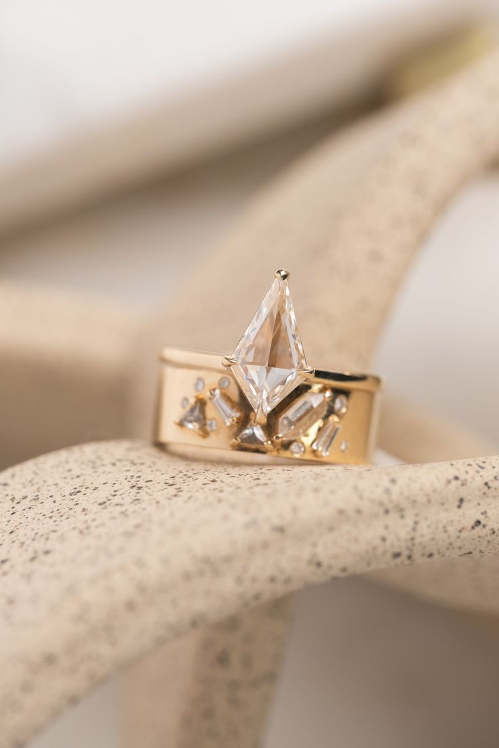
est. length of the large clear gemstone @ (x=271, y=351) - 0.012 m
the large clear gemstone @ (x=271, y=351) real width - 0.006 m
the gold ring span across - 0.020 m
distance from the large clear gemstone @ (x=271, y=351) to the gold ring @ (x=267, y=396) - 0.004 m
